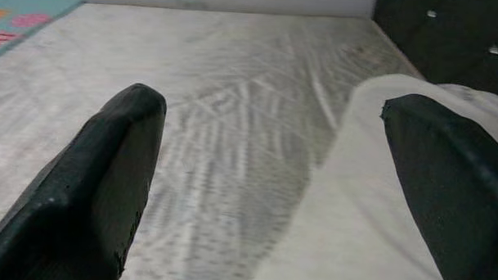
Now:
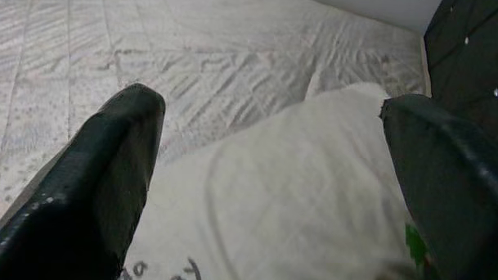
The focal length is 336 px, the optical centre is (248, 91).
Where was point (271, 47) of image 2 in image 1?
[261, 69]
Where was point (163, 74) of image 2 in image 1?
[185, 132]
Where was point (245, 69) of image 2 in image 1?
[255, 99]
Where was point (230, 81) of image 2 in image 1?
[251, 116]
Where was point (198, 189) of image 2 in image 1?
[371, 240]
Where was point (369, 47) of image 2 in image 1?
[340, 43]
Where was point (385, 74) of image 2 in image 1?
[369, 63]
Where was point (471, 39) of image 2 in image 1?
[439, 12]
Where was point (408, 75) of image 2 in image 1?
[386, 58]
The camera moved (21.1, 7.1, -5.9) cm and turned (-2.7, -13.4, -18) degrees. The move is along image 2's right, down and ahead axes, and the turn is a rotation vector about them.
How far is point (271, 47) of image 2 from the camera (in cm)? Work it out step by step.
In image 1: (261, 69)
Lens distortion: small
Without the rotation = (261, 69) rotated by (2.7, 13.4, 18) degrees = (350, 70)
Parallax in x = 350 − 271 = 79 px
Pixels from centre = 350 − 248 = 102 px
Depth = (focal length × move right − pixels from centre × move ahead) ÷ parallax = (336 × 21.1 − 102 × (-5.9)) ÷ 79 = (7089.6 − (-601.8)) ÷ 79 = 7691.4 ÷ 79 = 97.4 cm
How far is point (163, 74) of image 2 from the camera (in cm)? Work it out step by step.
In image 1: (185, 132)
Lens distortion: small
Without the rotation = (185, 132) rotated by (2.7, 13.4, 18) degrees = (256, 107)
Parallax in x = 256 − 163 = 93 px
Pixels from centre = 256 − 248 = 8 px
Depth = (focal length × move right − pixels from centre × move ahead) ÷ parallax = (336 × 21.1 − 8 × (-5.9)) ÷ 93 = (7089.6 − (-47.2)) ÷ 93 = 7136.8 ÷ 93 = 76.7 cm
